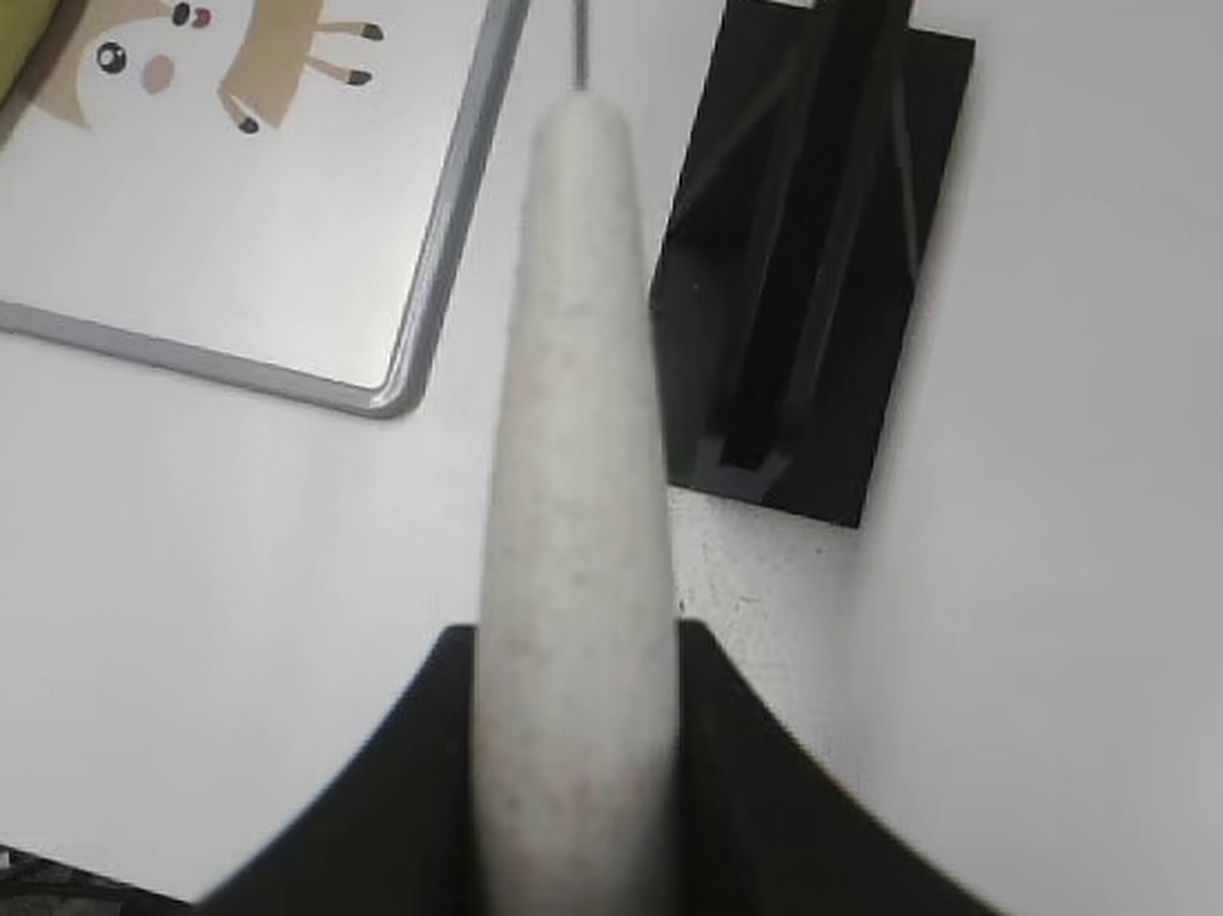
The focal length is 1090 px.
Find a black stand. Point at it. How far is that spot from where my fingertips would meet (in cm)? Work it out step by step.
Where the fingertips would meet: at (577, 712), depth ≈ 12.1 cm
Black stand: at (803, 212), depth ≈ 22.0 cm
Forward = object depth − fingertip depth = 22.0 − 12.1 = 9.9 cm
Right of the fingertips ≈ 4.4 cm
Down from the fingertips ≈ -8.0 cm
Straight-line distance = √(forward² + right² + down²) = √(9.9² + 4.4² + (-8.0)²) = 13.5 cm
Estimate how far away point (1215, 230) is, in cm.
32.6
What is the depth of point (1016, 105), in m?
0.337
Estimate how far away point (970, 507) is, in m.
0.326
